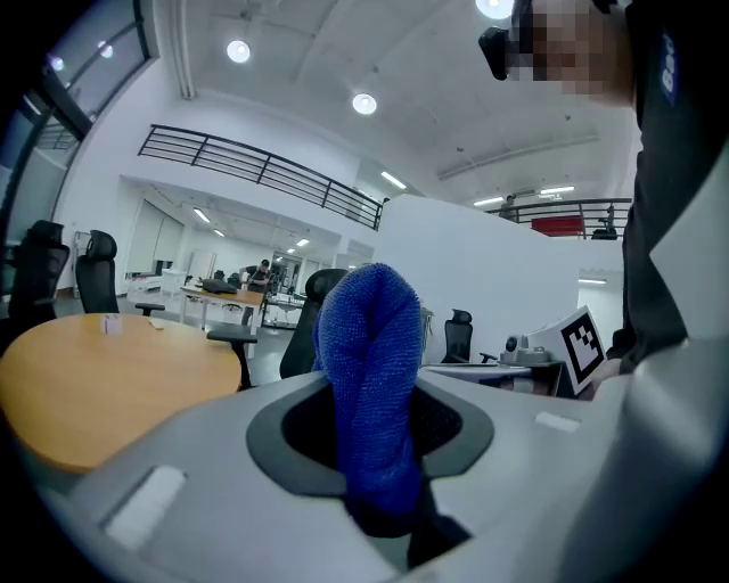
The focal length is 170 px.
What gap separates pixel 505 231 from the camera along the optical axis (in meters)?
1.89

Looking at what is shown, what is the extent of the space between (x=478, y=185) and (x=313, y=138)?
5.62 m

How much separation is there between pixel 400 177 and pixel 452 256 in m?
3.66

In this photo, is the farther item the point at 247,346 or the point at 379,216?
the point at 379,216

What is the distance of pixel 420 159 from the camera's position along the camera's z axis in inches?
186.79

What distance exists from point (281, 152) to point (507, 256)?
15.840 feet

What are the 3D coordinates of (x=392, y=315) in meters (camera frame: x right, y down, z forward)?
(0.013, 0.015, 0.086)

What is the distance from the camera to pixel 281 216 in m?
3.36

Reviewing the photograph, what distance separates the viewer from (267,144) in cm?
290.1

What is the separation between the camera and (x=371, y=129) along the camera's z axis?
375.6cm

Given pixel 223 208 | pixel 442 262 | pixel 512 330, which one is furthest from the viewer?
pixel 223 208

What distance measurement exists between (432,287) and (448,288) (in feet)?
1.00

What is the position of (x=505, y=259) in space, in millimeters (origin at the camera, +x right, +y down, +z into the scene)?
(1798, -358, 1874)

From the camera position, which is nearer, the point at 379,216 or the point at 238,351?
the point at 238,351

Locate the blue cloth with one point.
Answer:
(368, 375)

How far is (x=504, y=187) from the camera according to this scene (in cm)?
456.9

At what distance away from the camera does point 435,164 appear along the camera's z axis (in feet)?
15.67

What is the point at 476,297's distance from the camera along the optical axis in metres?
2.13
